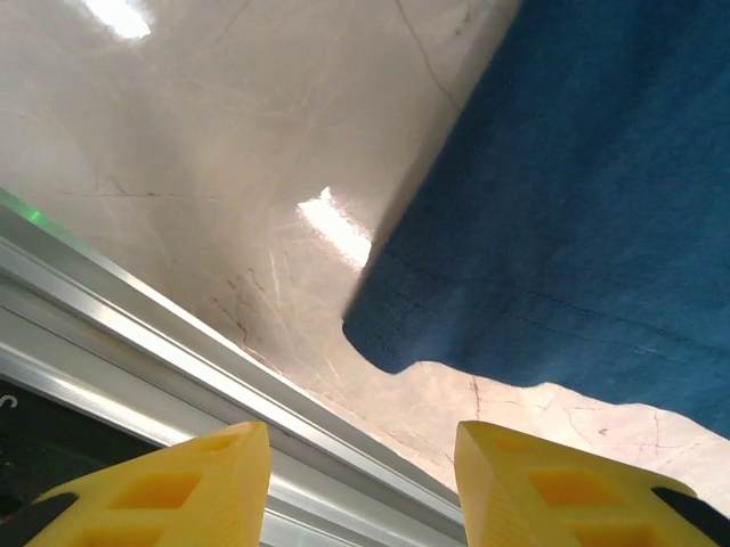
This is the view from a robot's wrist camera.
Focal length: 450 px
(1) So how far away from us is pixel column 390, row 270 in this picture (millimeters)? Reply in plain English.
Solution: About 91 mm from the camera.
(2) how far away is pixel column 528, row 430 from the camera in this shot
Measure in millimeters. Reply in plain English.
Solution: Pixel column 528, row 430 sits about 136 mm away.
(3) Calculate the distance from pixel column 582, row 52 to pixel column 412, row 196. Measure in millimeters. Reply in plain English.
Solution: About 34 mm.
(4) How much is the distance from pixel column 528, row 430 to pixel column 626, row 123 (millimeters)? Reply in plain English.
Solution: They're about 96 mm apart.
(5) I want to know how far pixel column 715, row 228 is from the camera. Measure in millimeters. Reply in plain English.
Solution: Pixel column 715, row 228 sits about 87 mm away.
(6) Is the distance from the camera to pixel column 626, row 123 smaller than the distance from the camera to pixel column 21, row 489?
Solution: Yes
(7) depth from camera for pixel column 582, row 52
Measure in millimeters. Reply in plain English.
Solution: 66 mm or so.
